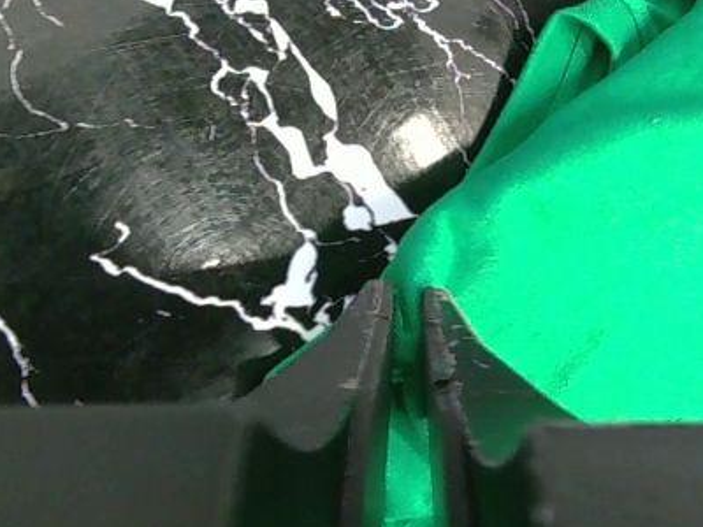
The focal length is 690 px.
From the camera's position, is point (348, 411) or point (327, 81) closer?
point (348, 411)

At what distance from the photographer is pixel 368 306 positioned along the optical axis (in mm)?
131

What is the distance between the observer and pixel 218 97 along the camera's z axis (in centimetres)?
16.6

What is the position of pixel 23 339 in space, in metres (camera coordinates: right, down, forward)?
(-0.069, 0.016, 0.153)

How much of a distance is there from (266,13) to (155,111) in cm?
3.7

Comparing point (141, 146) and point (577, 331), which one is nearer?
point (141, 146)

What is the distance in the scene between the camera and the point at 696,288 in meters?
0.201

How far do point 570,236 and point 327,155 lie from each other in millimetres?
66

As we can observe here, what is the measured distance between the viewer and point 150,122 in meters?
0.160

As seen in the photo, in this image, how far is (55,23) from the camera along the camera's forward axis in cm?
15.1

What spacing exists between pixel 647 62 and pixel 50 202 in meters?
0.164

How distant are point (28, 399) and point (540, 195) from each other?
0.125 meters

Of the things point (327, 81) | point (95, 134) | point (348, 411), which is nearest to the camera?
point (348, 411)

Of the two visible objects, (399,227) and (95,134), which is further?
(399,227)

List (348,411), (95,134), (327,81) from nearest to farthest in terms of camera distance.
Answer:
(348,411)
(95,134)
(327,81)

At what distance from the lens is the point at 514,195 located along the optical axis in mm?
165

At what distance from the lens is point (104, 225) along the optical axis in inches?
6.21

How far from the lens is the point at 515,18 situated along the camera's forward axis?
7.87 inches

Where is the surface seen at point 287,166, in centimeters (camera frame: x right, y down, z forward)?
(-1.6, -2.5, 17.4)

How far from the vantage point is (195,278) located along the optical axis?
167 mm

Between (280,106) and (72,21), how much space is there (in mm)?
49

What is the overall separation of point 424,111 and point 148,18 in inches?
2.95

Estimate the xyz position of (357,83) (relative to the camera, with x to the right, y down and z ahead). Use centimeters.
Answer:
(0.2, -4.8, 18.0)
